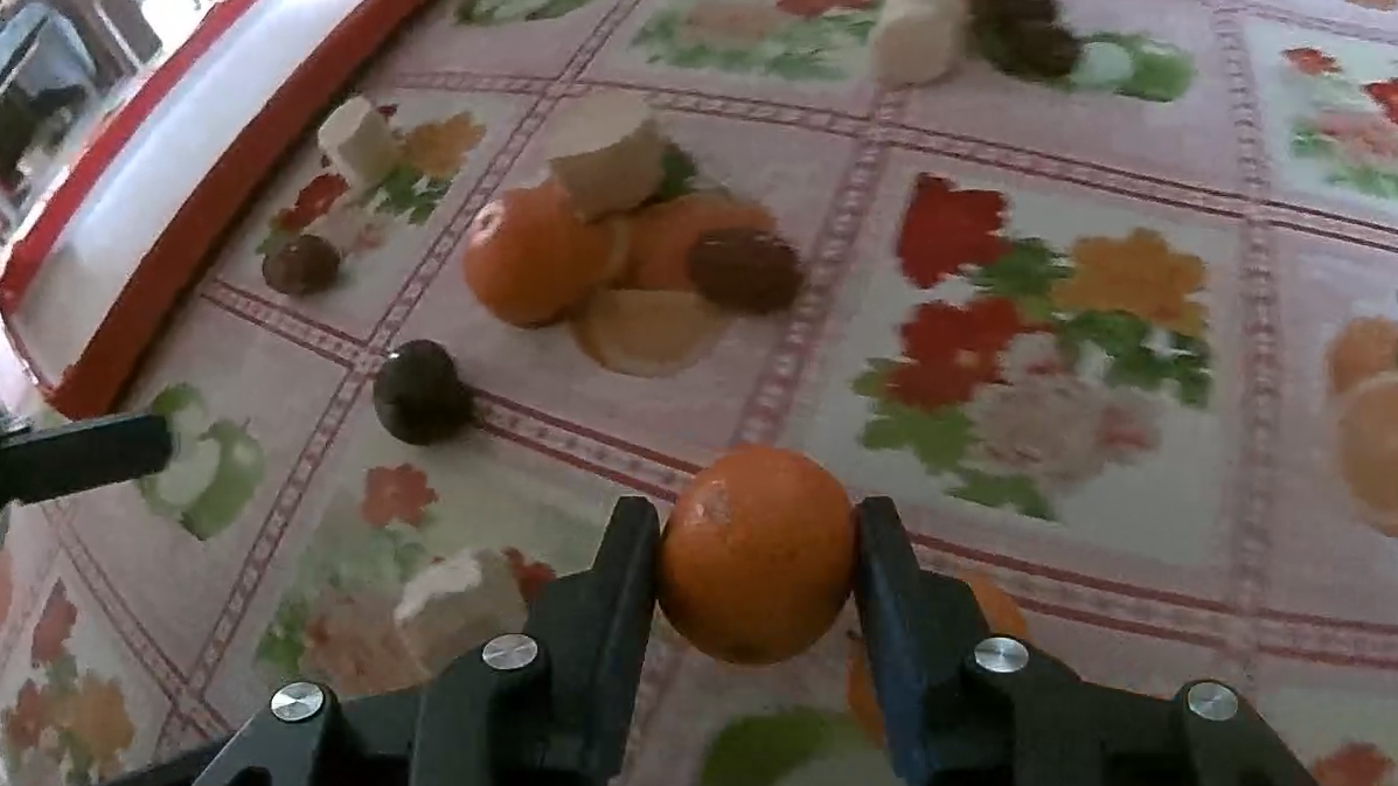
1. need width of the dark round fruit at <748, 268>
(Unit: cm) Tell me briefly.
The dark round fruit at <748, 268> measures 2.1 cm across.
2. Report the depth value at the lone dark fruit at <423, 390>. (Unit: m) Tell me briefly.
The z-distance from the camera to the lone dark fruit at <423, 390> is 0.165 m.
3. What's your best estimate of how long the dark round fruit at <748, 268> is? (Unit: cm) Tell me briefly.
At full length, the dark round fruit at <748, 268> measures close to 3.0 cm.
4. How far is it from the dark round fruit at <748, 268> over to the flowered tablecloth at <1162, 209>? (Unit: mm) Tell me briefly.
Straight-line distance, the dark round fruit at <748, 268> to the flowered tablecloth at <1162, 209>: 120 mm.
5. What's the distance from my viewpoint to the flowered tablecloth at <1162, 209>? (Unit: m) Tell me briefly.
The distance from the camera to the flowered tablecloth at <1162, 209> is 0.179 m.
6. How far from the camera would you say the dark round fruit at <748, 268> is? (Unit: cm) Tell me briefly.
The estimated depth of the dark round fruit at <748, 268> from the camera is 17.4 cm.
